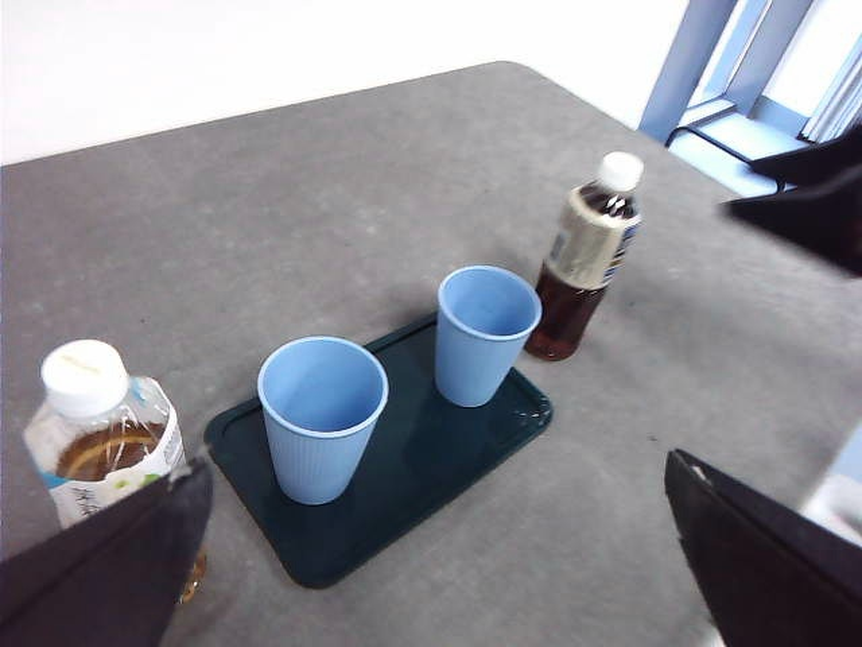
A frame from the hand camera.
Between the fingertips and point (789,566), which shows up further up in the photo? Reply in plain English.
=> In the photo, the fingertips appear further up.
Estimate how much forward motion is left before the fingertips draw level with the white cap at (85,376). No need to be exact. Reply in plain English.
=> The along-axis distance from the fingertips to the white cap at (85,376) works out to 128mm.
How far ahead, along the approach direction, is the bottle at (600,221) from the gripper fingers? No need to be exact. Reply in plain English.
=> To be level with the bottle at (600,221), the gripper must still advance 365mm.
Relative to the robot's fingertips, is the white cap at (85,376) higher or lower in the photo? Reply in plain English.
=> The white cap at (85,376) is higher in the photo.
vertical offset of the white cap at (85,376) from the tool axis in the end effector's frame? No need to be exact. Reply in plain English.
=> The gripper's vertical error to the white cap at (85,376), expressed in its own frame, is 39mm down.
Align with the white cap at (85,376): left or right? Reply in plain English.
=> To bring the tool in line with the white cap at (85,376), nudge it left.
